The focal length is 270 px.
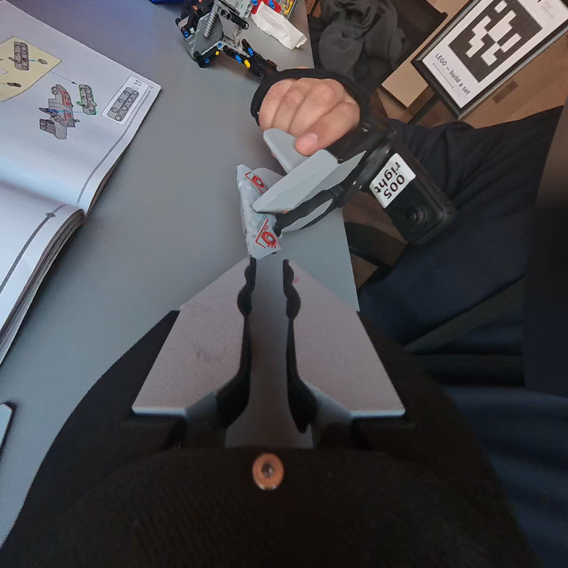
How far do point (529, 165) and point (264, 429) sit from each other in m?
0.353

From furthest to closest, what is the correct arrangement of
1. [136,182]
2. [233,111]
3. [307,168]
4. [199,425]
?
[233,111] > [136,182] > [307,168] > [199,425]

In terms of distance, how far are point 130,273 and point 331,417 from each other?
148 millimetres

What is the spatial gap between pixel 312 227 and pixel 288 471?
0.267 meters

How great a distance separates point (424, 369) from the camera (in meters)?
0.278

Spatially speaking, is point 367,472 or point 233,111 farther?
point 233,111

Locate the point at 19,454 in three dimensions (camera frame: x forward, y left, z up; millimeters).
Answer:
(101, 106, -68)

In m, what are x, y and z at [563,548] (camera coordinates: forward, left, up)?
(0.178, -0.177, -0.169)

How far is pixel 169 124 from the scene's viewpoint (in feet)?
0.823

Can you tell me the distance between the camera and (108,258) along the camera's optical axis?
0.517 ft

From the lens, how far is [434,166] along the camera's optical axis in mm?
369

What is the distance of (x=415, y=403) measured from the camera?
6.7 centimetres

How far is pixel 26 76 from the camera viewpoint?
0.187m

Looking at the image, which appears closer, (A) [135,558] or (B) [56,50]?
(A) [135,558]

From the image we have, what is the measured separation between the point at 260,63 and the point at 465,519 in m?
0.513

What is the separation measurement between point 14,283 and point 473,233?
0.364 metres

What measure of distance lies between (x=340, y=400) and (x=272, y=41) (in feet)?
2.435

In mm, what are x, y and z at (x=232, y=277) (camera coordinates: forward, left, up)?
(113, 22, 3)

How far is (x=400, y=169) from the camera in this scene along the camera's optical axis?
0.245 m

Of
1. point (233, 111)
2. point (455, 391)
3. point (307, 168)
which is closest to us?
point (307, 168)

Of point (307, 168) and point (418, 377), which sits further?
point (307, 168)

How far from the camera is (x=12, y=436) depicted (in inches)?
4.01

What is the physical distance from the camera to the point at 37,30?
0.709 feet
